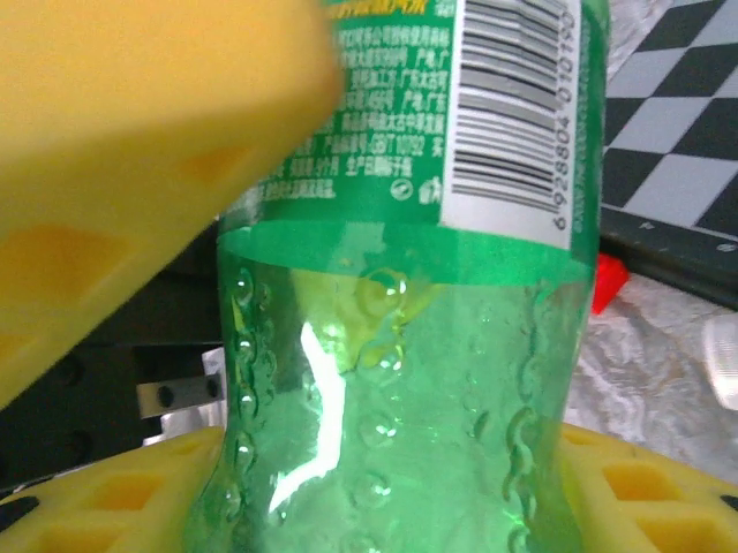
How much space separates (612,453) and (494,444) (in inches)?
1.00

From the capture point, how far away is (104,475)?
71mm

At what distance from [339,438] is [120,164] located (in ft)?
0.153

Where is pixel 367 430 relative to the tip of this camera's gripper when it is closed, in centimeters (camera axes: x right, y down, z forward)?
(-0.2, -1.4, -3.0)

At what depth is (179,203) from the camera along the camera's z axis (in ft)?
0.125

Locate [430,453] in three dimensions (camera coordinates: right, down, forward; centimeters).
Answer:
(0.8, 2.5, 6.3)

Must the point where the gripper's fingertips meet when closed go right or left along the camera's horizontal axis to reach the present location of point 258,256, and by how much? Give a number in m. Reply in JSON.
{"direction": "left", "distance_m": 0.018}

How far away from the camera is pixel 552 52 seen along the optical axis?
0.220ft

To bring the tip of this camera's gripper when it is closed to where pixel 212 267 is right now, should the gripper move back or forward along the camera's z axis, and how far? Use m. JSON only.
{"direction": "forward", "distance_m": 0.048}

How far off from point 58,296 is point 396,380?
0.042 meters

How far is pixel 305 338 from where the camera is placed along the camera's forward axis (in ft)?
0.217

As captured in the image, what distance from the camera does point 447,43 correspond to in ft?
0.205

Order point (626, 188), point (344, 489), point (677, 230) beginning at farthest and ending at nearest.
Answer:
1. point (626, 188)
2. point (677, 230)
3. point (344, 489)

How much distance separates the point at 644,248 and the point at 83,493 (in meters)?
0.253

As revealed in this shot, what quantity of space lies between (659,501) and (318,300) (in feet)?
0.182

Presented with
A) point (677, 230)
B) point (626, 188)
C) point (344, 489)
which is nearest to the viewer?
point (344, 489)

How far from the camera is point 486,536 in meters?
0.062

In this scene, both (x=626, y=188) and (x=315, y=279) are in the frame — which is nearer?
(x=315, y=279)

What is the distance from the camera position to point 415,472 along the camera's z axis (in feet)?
0.205

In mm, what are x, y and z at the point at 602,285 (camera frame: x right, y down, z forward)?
(139, 5, 268)

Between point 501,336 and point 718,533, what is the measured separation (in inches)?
1.44

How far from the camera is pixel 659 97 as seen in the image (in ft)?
0.910

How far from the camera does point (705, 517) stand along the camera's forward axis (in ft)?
0.189

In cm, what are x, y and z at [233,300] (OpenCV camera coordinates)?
(-2.2, 0.4, 7.3)

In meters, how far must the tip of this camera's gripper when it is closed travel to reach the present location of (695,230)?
0.207

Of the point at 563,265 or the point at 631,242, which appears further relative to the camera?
the point at 631,242
